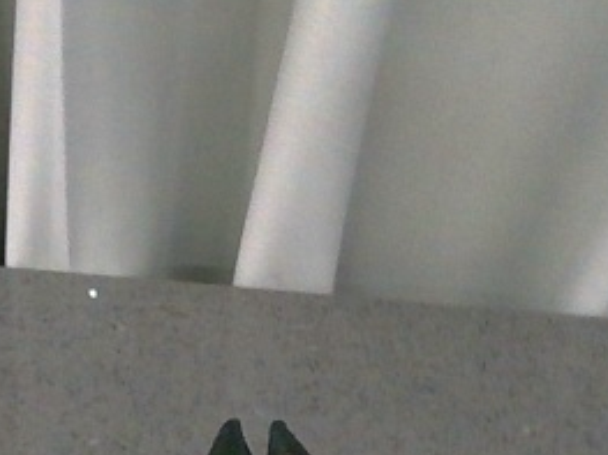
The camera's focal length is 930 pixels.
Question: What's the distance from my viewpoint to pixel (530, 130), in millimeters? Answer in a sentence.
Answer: The estimated depth of pixel (530, 130) from the camera is 531 millimeters.

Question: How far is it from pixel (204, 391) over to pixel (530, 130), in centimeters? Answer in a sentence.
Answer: The real-world distance between pixel (204, 391) and pixel (530, 130) is approximately 23.1 centimeters.

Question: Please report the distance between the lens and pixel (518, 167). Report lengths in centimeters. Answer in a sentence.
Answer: The camera sees pixel (518, 167) at a depth of 54.4 centimeters.

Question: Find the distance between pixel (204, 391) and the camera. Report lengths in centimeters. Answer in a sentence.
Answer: The camera is separated from pixel (204, 391) by 45.0 centimeters.

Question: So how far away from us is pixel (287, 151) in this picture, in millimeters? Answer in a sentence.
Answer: Pixel (287, 151) has a depth from the camera of 472 millimeters.

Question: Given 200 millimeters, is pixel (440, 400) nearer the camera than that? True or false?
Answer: False

